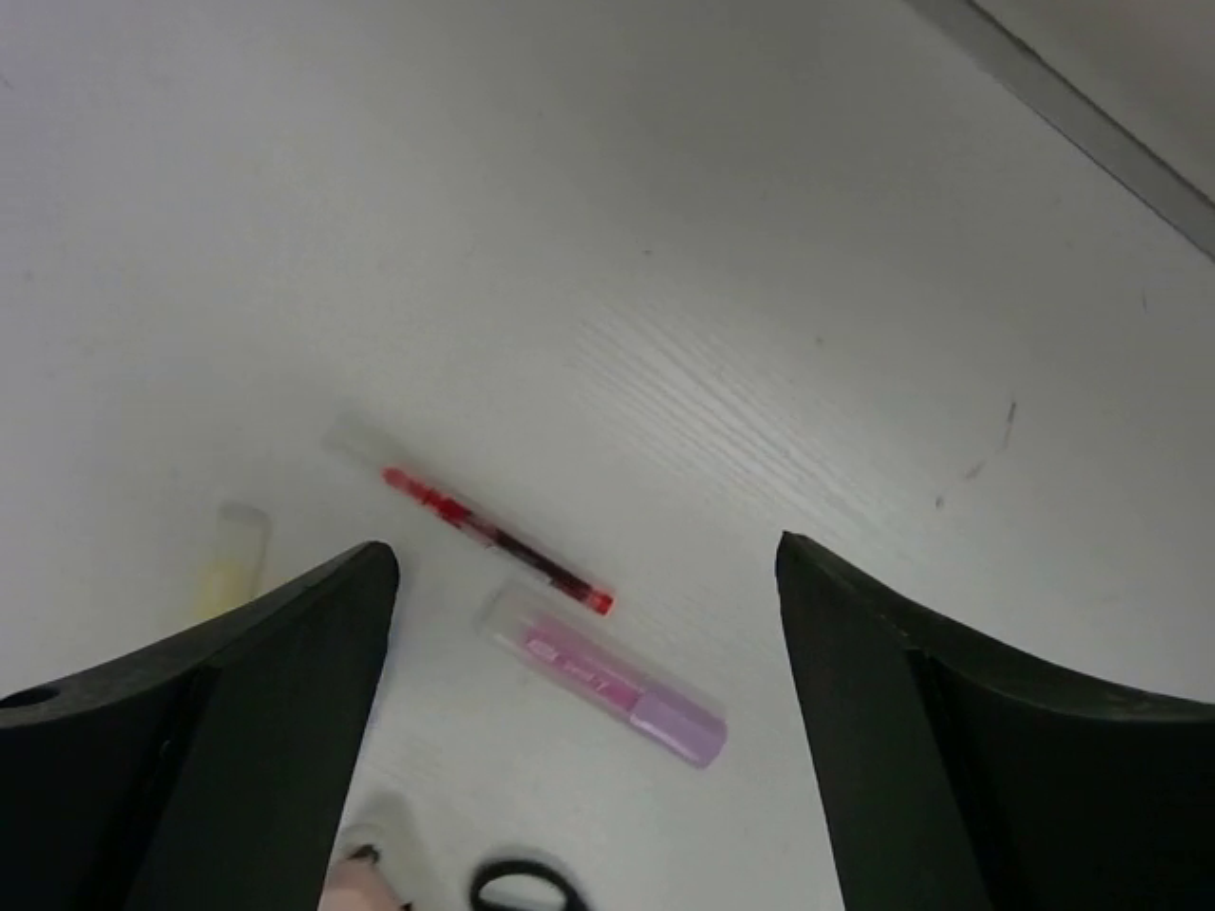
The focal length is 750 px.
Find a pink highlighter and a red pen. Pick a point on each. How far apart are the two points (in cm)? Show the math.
Pink highlighter: pixel (545, 636), depth ≈ 32.2 cm
Red pen: pixel (352, 437), depth ≈ 32.3 cm
Difference across the image ≈ 12.0 cm
Depth difference = 32.3 − 32.2 = 0.1 cm
Total distance = √(difference across the image² + depth difference²) = √(12.0² + 0.1²) = 12.0 cm
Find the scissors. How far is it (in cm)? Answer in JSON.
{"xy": [490, 872], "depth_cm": 33.0}
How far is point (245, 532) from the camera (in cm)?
32.1
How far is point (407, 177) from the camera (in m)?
0.321
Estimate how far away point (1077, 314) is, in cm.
34.3
